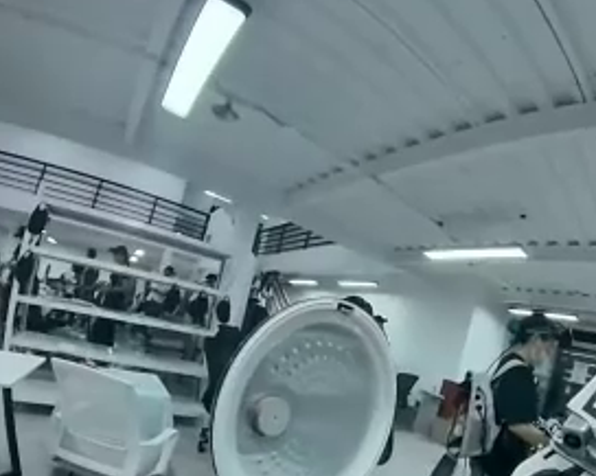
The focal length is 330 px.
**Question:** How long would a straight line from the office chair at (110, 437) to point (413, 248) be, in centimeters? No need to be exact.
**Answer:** 438 cm

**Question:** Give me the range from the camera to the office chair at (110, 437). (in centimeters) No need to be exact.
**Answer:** The camera is 123 cm from the office chair at (110, 437).

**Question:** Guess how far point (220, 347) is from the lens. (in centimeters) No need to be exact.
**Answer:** Looks like 289 cm.

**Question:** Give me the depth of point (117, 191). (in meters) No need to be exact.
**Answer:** The depth is 7.37 m.

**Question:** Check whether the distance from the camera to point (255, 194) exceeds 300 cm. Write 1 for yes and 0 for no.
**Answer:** 1

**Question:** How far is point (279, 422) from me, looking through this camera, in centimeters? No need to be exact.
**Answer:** Close to 29 cm.

